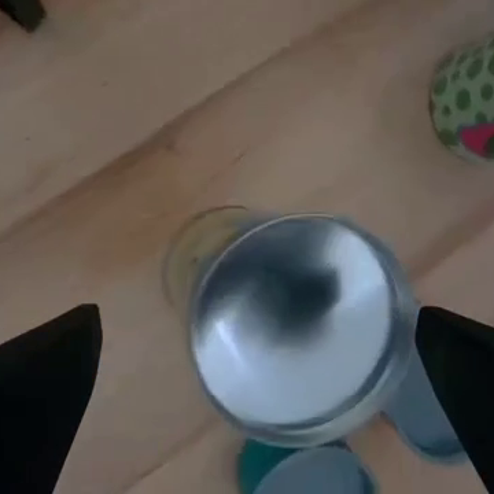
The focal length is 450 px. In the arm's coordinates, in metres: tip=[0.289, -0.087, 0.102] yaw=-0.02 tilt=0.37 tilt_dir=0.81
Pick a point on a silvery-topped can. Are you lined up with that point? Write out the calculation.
Silvery-topped can: pixel (295, 330)
Where the gripper would land: (248, 315)
Error right in the image: about 0.014 m
Error up in the image: about -0.005 m
Image right, in the arm's axes = (cos(yaw), sin(yaw)) = (cos(-0.02), sin(-0.02)) = (1.000, -0.020)
Image up, in the arm's axes = (-sin(yaw), cos(yaw)) = (0.020, 1.000)
Move = error right * image right + error up * image up = 0.014 * (1.000, -0.020) + (-0.005) * (0.020, 1.000) = (0.014, -0.005) m
Goal = tip + move = (0.289, -0.087) + (0.014, -0.005) = (0.303, -0.092) m
Length of the move = sqrt(0.014^2 + (-0.005)^2) = 0.015 m
Lined up (within 0.02 m)? 0.015 < 0.02, so yes
